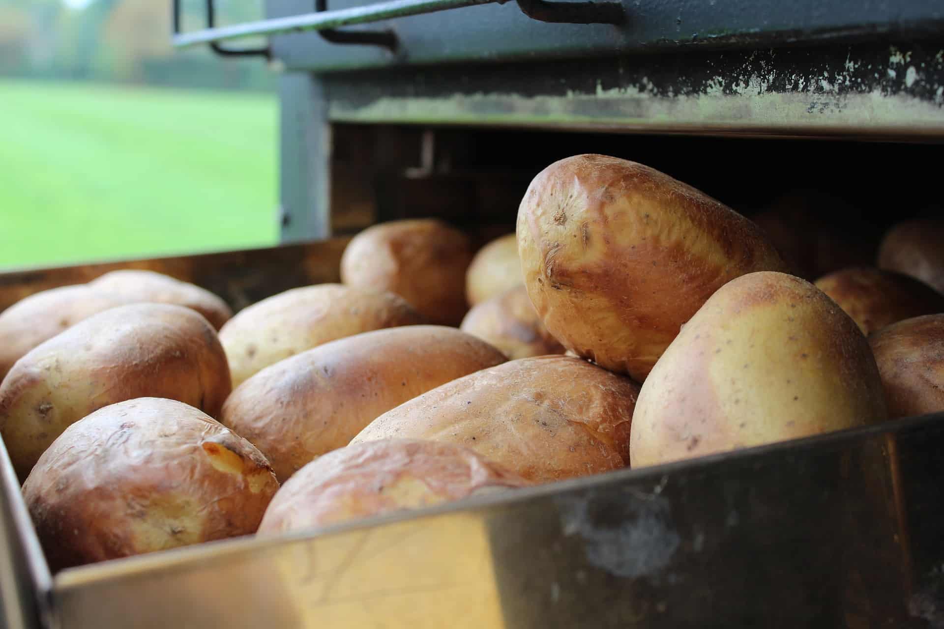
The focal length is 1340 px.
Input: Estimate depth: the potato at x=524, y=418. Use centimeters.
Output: I'd estimate 49.0 cm.
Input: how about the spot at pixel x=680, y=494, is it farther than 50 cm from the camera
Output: No.
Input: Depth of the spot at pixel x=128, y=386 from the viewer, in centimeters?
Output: Roughly 54.1 cm.
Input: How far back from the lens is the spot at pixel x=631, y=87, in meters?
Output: Depth: 0.536 m.
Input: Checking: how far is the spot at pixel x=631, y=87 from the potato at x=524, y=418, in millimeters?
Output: Around 144 mm.
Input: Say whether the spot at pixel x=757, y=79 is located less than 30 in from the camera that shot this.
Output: Yes.
